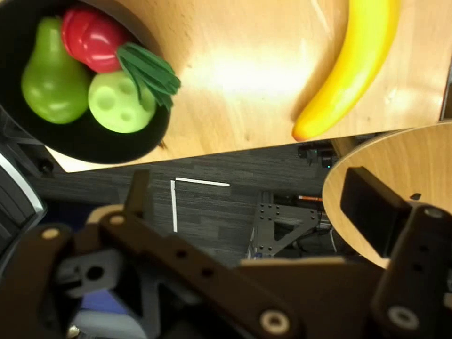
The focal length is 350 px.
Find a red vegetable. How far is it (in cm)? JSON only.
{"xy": [94, 36], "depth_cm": 27.6}
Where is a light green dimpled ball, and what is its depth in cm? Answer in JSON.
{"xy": [124, 117], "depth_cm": 31.3}
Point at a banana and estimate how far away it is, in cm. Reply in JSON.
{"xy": [339, 93], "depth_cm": 30.3}
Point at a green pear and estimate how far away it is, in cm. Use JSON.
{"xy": [57, 78], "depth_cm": 31.1}
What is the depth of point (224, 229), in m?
2.01
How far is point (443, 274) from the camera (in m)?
0.08
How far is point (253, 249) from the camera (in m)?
1.59
